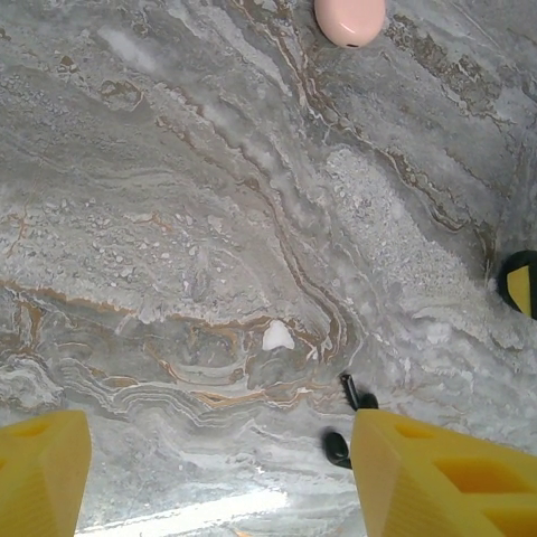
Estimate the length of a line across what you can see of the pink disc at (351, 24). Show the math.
True size ≈ 4.3 cm
Edges: (318, 24), (383, 24)
Size in pixels = 383 - 318 = 65 px
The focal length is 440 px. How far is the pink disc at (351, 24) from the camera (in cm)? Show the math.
Depth = focal length × true size / size in pixels = 440 × 4.3 / 65 = 29.1 cm
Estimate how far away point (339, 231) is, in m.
0.282
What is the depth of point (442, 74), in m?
0.328
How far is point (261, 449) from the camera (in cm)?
25.1
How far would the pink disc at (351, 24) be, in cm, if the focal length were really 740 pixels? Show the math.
Depth = focal length × true size / size in pixels = 740 × 4.3 / 65 = 49.0 cm
